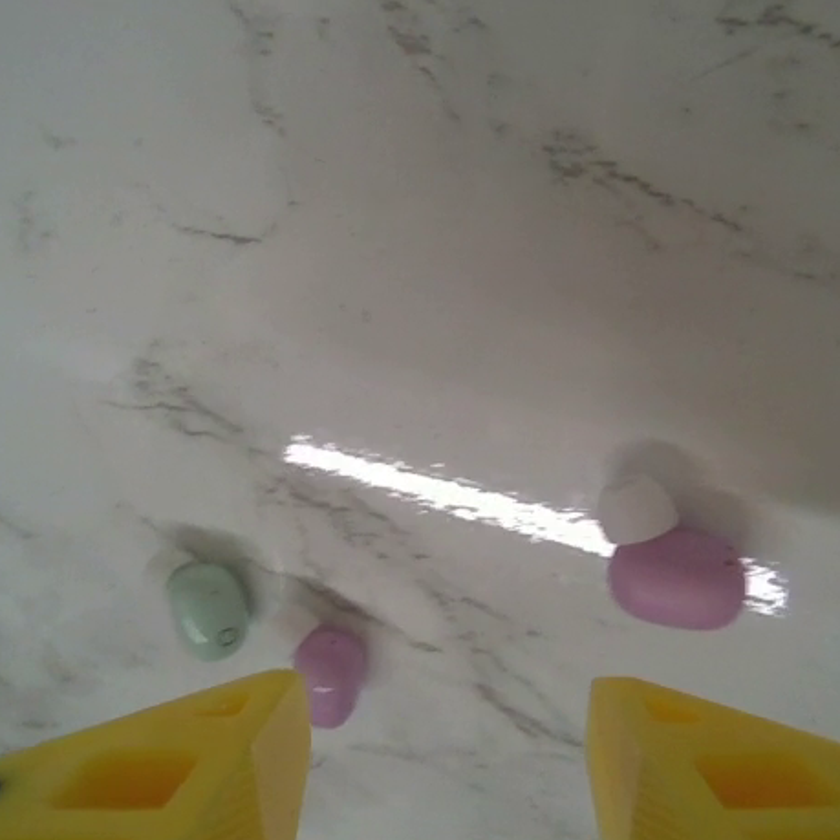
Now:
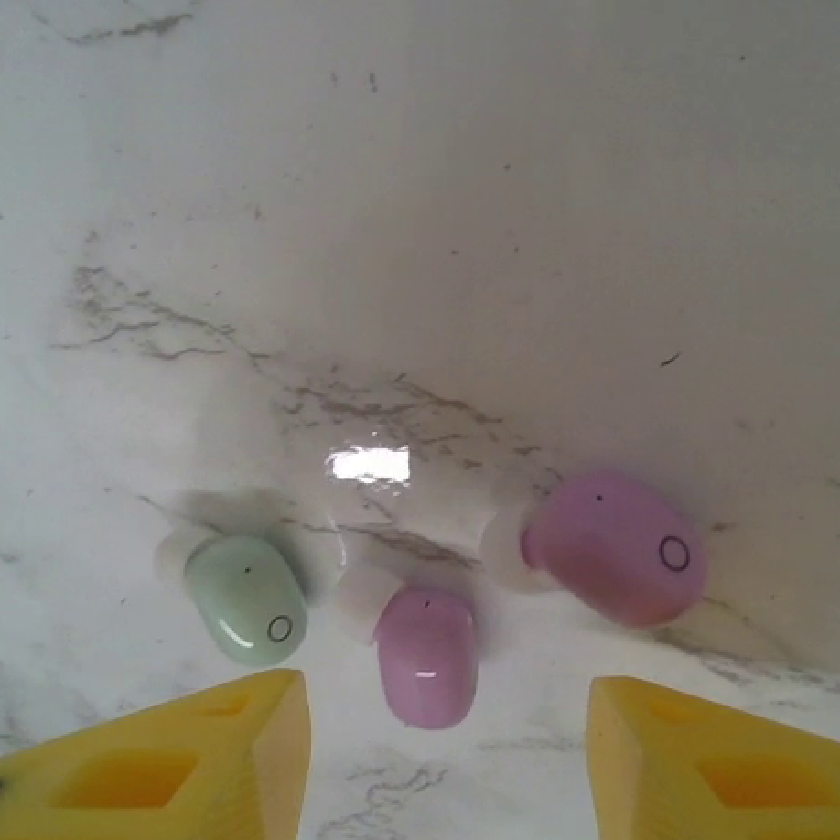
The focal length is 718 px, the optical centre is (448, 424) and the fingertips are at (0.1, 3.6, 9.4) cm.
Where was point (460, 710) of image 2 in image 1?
[340, 719]
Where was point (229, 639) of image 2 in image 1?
[187, 636]
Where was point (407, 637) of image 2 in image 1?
[315, 661]
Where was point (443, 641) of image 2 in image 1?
[340, 668]
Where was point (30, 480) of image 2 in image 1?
[57, 484]
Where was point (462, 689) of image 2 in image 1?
[345, 704]
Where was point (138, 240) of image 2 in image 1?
[188, 355]
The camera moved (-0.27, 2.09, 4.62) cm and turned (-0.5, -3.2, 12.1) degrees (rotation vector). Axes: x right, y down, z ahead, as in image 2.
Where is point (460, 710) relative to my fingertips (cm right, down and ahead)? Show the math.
Same point in image 1: (340, 719)
Lens distortion: small, but the shift is too small to rely on once the turn is undone
Depth: about 10.3 cm
Right of the camera = (x - centre x) * depth / focal length = (460 - 448) * 10.3 / 718 = 0.2 cm
Down from the camera = (y - centre y) * depth / focal length = (710 - 424) * 10.3 / 718 = 4.1 cm
Offset = (right, down, depth) - fingertips = (0.2, 4.1, 10.3) - (0.1, 3.6, 9.4) = (0.1, 0.5, 0.9) cm
If I closed now, would that point be between the fingertips? maybe
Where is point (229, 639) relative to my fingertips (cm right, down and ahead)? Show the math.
Same point in image 1: (187, 636)
Lens distortion: small
Corrected for the turn = (187, 636) rotated by (0.5, 3.2, -12.1) degrees = (280, 671)
Parallax in x = 280 - 229 = 51 px
Pixels from centre = 280 - 448 = -168 px
Depth = (focal length * move right - pixels from centre * move ahead) / parallax = (718 * (-0.27) - (-168) * 4.62) / 51 = (-193.86 - (-776.16)) / 51 = 582.3 / 51 = 11.4 cm
Right of the camera = (x - centre x) * depth / focal length = (229 - 448) * 11.4 / 718 = -3.5 cm
Down from the camera = (y - centre y) * depth / focal length = (639 - 424) * 11.4 / 718 = 3.4 cm
Offset = (right, down, depth) - fingertips = (-3.5, 3.4, 11.4) - (0.1, 3.6, 9.4) = (-3.6, -0.2, 2.0) cm
If I closed now, would that point be between the fingertips? no
